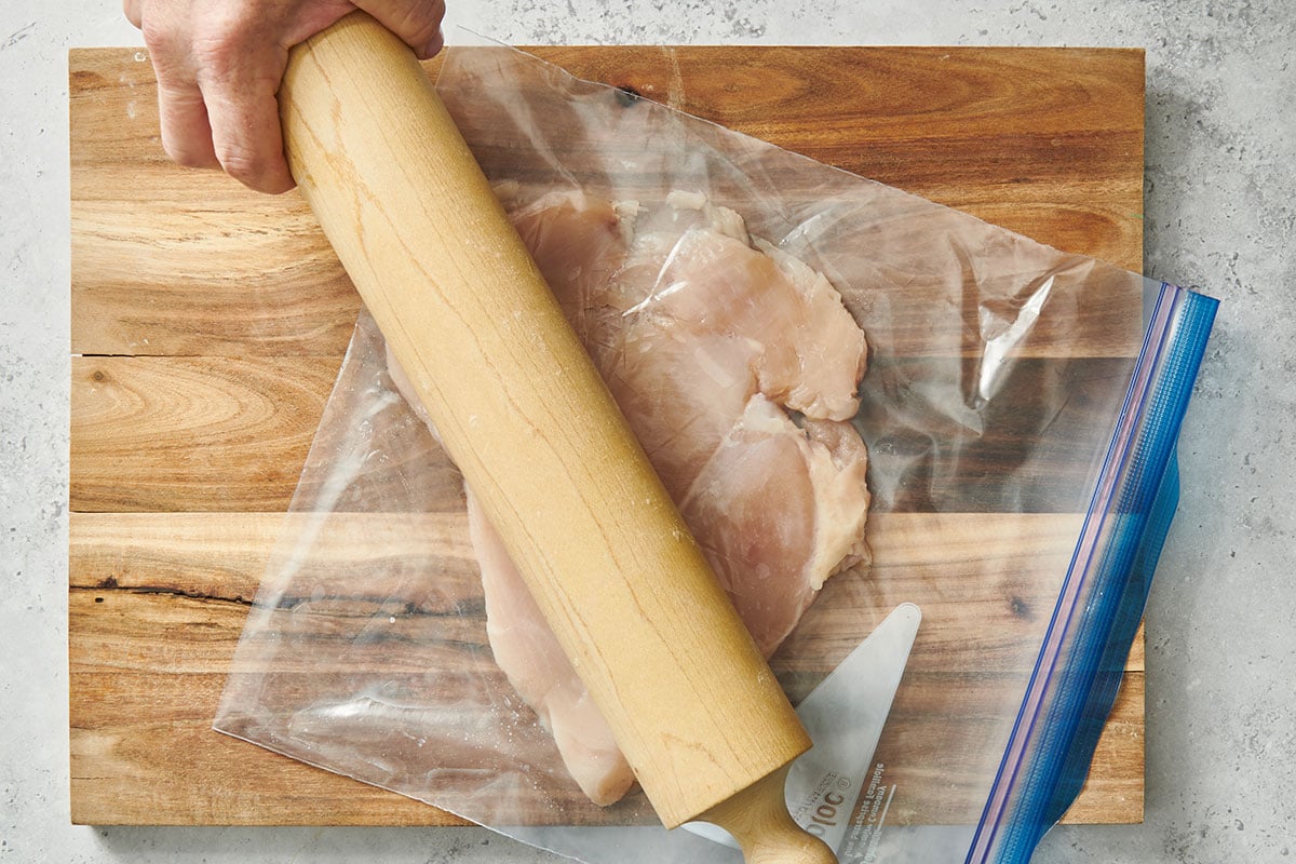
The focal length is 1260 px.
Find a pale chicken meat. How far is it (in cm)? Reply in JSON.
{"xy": [699, 421], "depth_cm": 42.5}
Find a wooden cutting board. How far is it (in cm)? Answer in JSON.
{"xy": [286, 311], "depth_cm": 44.3}
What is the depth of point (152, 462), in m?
0.44
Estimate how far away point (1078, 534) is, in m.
0.43
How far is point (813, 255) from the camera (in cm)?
43.8
